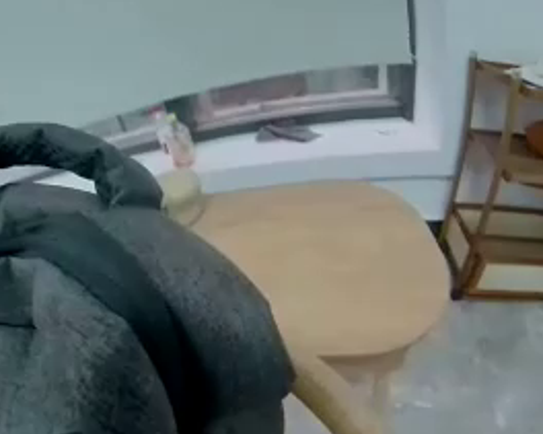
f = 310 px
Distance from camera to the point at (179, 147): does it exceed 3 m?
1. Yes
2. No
2
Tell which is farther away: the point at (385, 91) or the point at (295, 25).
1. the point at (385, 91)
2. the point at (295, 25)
1
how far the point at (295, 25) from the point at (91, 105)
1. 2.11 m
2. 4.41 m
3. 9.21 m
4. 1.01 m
4
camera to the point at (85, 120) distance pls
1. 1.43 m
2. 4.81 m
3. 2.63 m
1
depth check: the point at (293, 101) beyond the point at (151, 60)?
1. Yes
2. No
1
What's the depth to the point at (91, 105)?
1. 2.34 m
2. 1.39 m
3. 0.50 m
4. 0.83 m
2
